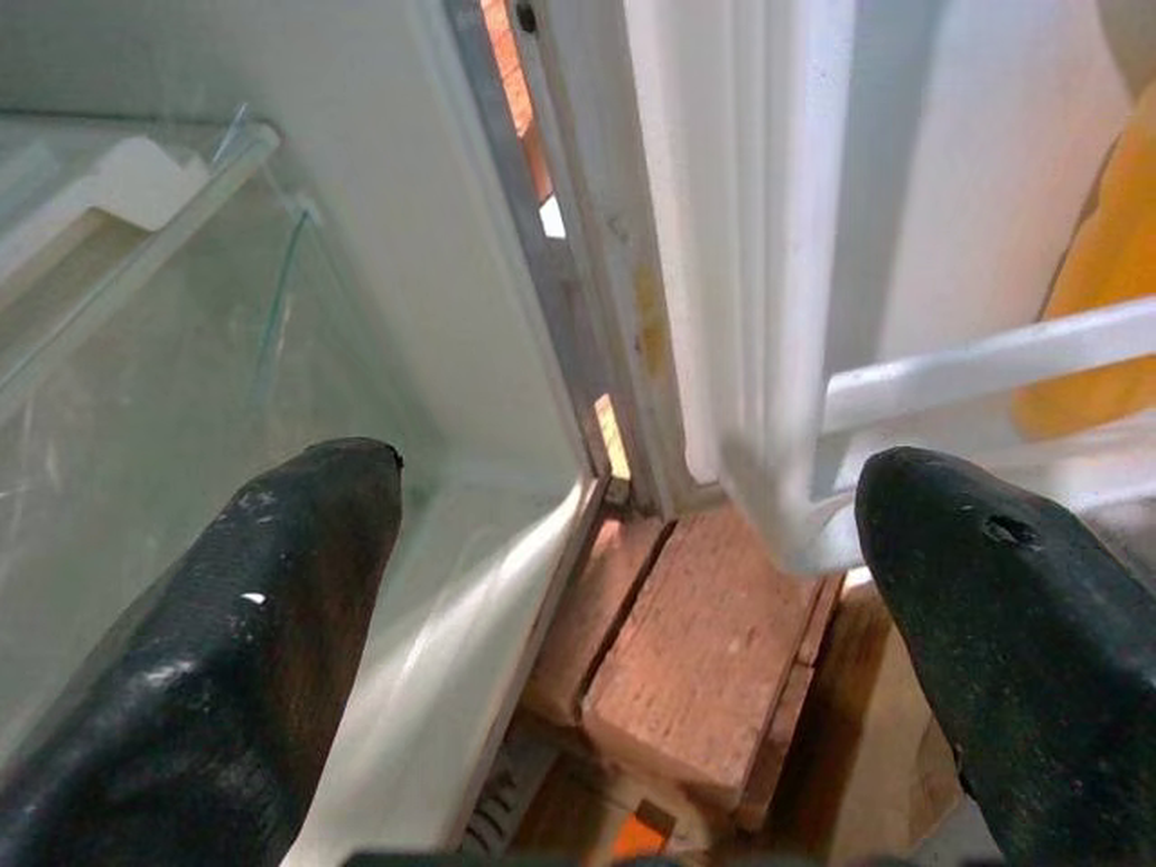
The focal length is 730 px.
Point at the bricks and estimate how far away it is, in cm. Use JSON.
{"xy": [696, 658], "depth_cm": 39.3}
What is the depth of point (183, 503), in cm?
27.9
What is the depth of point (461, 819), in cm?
32.4
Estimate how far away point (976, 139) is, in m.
0.24
